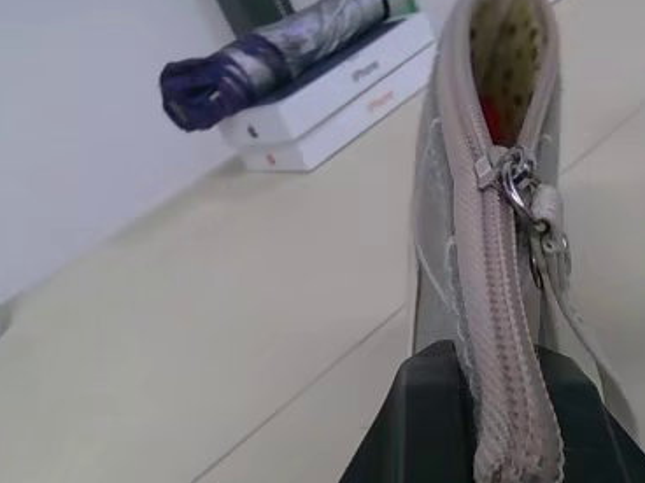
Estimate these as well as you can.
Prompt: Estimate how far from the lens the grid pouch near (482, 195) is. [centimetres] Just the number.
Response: 8.5

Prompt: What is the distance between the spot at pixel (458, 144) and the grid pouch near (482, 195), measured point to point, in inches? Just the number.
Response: 0.5

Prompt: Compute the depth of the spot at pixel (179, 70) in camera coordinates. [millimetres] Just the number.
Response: 515

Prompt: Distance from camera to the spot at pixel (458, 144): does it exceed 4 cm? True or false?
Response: True

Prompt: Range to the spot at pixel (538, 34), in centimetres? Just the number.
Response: 12.0

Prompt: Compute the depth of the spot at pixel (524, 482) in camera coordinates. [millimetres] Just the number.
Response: 57

